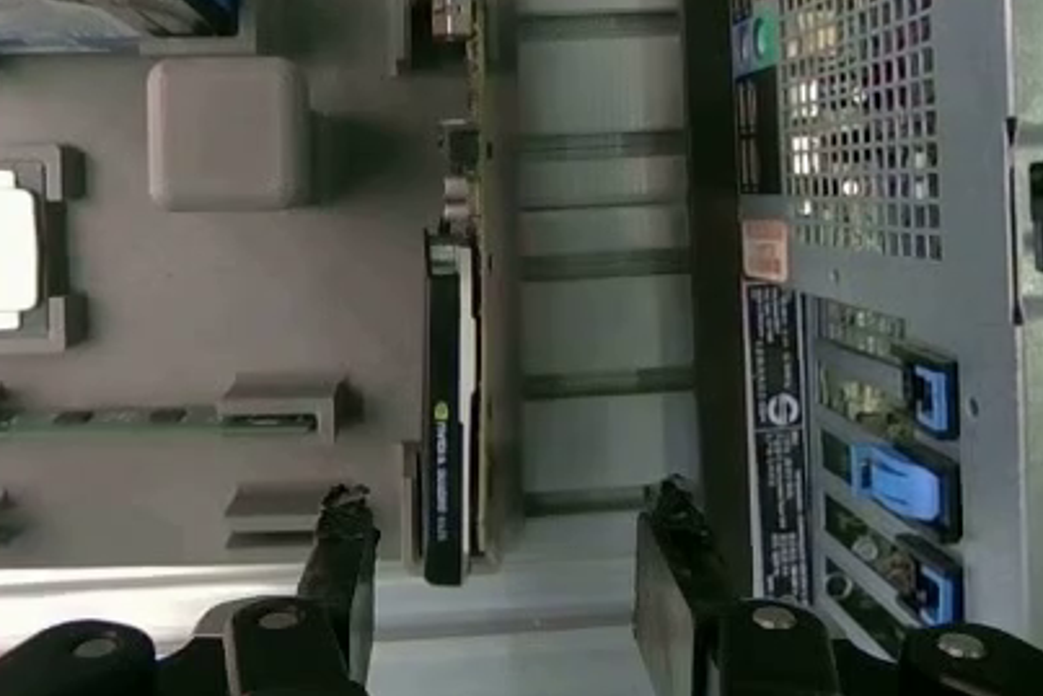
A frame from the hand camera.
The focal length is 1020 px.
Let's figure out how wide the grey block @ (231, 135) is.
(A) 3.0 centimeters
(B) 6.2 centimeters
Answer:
A
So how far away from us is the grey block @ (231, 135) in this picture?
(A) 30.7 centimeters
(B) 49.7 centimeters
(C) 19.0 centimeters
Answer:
C
